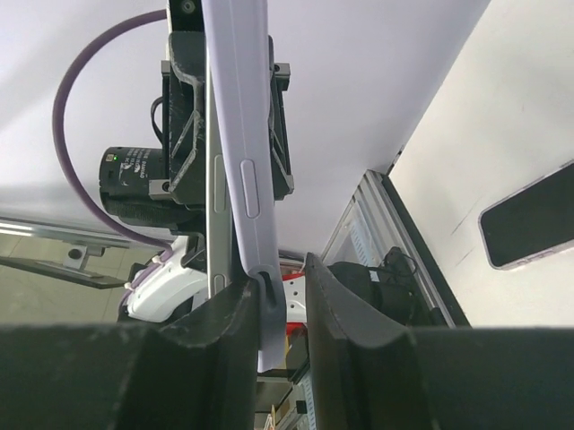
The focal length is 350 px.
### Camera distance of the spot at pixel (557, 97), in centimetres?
The depth is 36.5 cm.

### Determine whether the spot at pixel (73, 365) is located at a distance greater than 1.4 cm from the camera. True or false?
True

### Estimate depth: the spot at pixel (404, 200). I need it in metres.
It's 0.604 m away.

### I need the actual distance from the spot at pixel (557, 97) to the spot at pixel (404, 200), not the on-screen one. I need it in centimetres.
About 27.0 cm apart.

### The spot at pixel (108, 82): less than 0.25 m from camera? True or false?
False

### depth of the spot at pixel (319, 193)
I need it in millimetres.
Roughly 779 mm.

